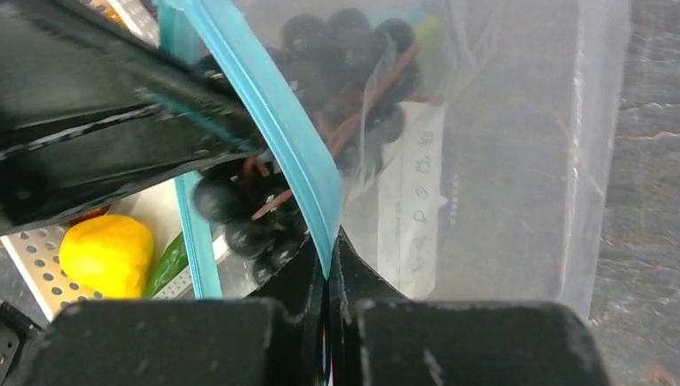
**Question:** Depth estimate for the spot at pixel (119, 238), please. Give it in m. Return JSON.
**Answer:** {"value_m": 0.322}

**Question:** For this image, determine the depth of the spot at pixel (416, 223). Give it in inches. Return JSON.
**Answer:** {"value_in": 12.5}

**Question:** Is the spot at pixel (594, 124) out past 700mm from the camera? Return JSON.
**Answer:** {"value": false}

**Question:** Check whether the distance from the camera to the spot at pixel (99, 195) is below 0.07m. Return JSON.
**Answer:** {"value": false}

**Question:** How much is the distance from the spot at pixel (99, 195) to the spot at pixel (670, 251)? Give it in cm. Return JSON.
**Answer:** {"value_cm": 35.3}

